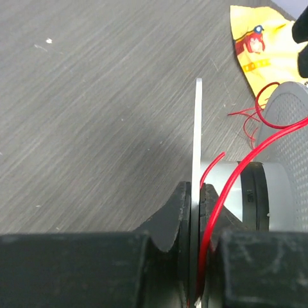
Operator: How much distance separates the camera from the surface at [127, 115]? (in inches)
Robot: 16 in
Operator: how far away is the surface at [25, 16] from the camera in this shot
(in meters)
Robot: 0.45 m
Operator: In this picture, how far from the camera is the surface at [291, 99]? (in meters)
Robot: 0.16 m
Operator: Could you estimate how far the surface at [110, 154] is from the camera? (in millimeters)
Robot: 390 mm
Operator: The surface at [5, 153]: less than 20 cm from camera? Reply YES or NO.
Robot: NO
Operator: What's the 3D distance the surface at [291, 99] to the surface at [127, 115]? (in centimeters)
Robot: 28 cm
